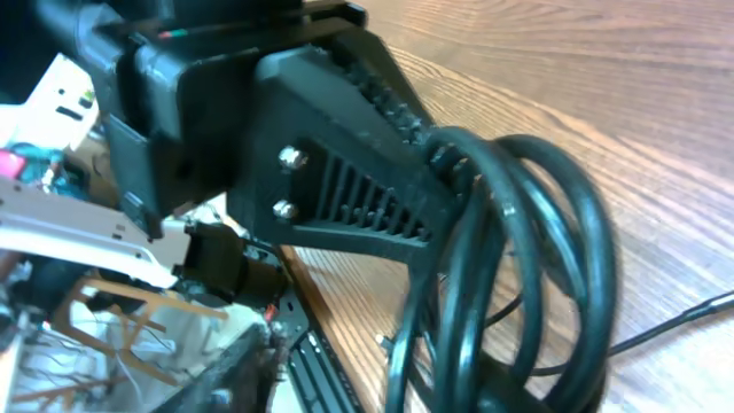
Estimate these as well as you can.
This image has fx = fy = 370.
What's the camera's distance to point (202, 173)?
Point (202, 173) sits 11.0 centimeters from the camera.

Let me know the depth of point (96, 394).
The camera is separated from point (96, 394) by 227.7 centimeters.

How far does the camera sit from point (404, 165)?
The depth of point (404, 165) is 9.9 centimeters.

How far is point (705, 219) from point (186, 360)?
Between point (705, 219) and point (186, 360), the distance is 227.1 centimeters.

